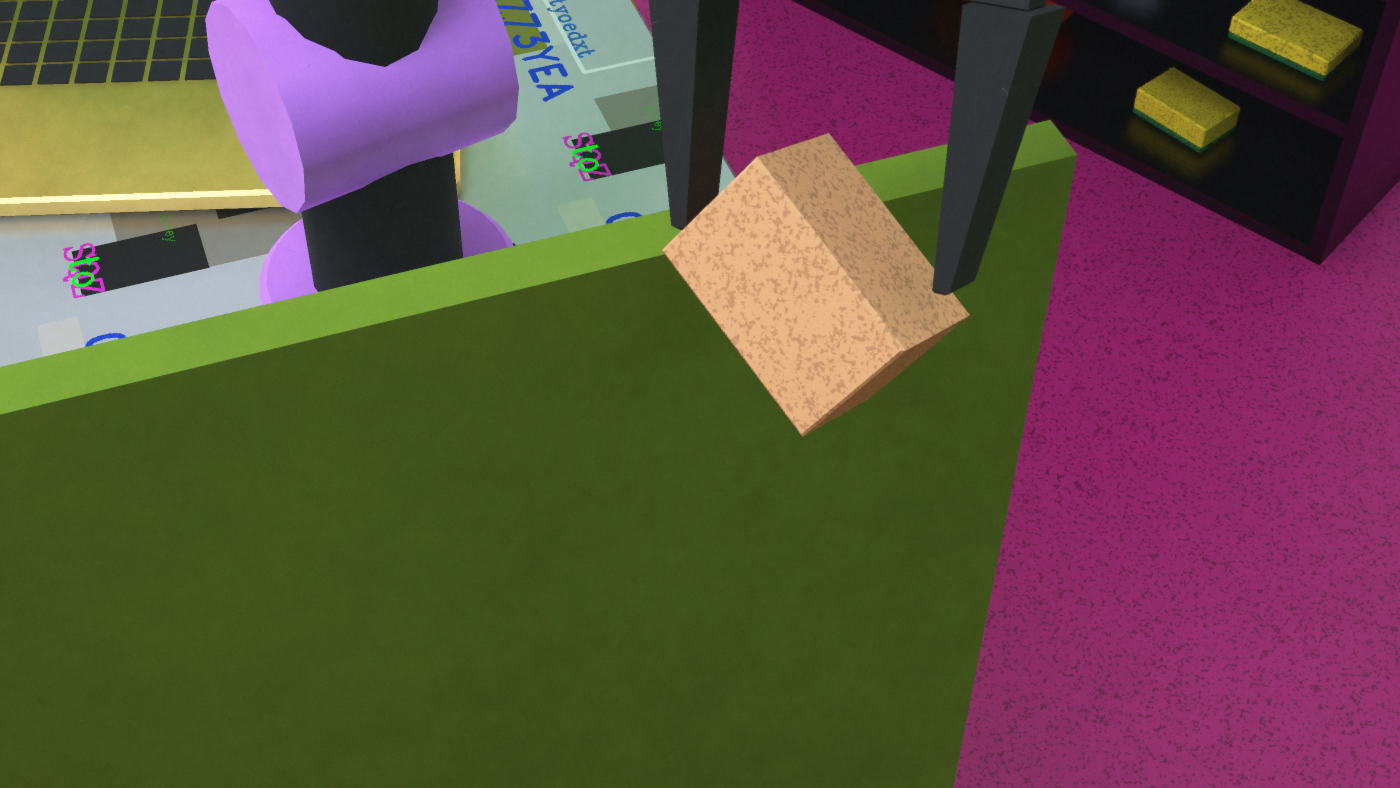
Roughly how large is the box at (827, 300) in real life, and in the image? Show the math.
True size: about 7.0 cm
Opposite edges: (734, 179), (889, 380)
Apparent size = sqrt((889 - 734)^2 + (380 - 179)^2) = 254 px
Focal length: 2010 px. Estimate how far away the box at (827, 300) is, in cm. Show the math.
Depth = focal length * true size / apparent size = 2010 * 7.0 / 254 = 55.4 cm
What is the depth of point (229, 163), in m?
1.009
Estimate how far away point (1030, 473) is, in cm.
191.6
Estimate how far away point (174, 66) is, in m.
1.061
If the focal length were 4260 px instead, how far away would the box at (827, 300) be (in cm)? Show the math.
Depth = focal length * true size / apparent size = 4260 * 7.0 / 254 = 117.4 cm
